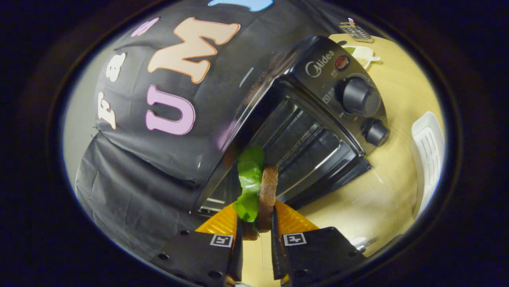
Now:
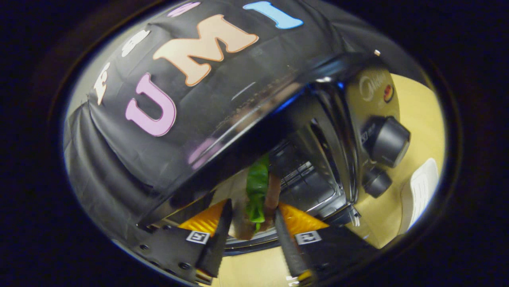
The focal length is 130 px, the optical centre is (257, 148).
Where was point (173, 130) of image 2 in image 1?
[196, 124]
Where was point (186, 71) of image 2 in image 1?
[188, 72]
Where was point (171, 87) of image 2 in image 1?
[180, 89]
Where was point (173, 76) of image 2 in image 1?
[177, 79]
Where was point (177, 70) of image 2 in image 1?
[179, 74]
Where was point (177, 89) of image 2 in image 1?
[186, 89]
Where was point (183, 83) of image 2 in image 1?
[190, 82]
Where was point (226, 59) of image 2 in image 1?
[219, 51]
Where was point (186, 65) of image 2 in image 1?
[185, 67]
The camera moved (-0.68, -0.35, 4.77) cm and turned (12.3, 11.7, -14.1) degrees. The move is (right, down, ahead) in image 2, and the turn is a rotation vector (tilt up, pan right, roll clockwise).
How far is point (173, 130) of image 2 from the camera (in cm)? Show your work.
In image 1: (196, 124)
Lens distortion: too large to triangulate
Estimated depth ≈ 50.2 cm
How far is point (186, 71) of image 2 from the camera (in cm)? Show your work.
In image 1: (188, 72)
Lens distortion: too large to triangulate
Estimated depth ≈ 36.8 cm
